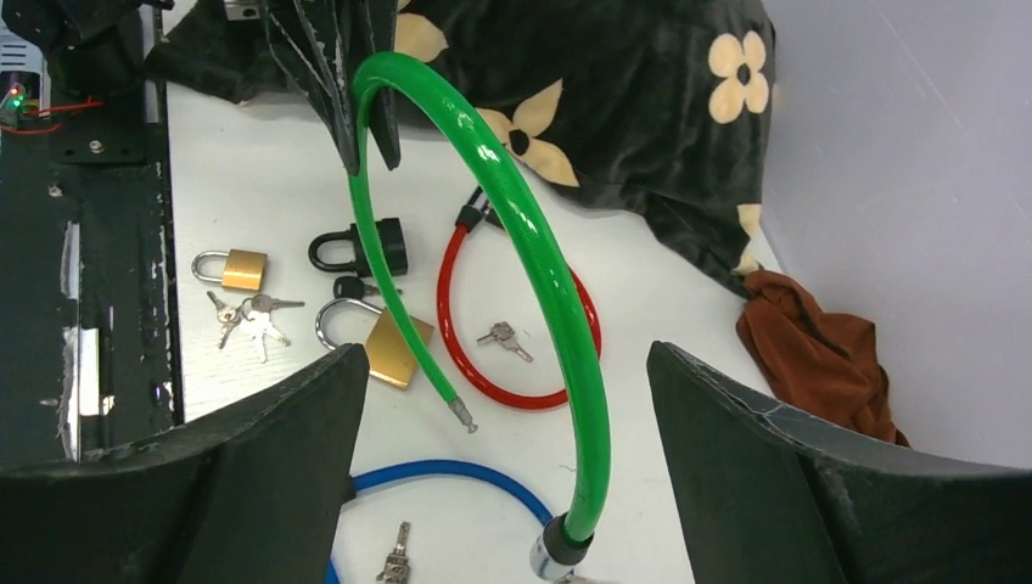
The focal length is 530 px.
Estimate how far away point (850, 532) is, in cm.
6.2
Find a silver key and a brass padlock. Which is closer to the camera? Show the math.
Silver key: pixel (503, 335), depth ≈ 52.5 cm
Brass padlock: pixel (245, 262), depth ≈ 46.6 cm
Comparison: 46.6 < 52.5
Answer: brass padlock
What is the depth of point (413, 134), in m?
0.600
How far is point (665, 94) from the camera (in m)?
0.543
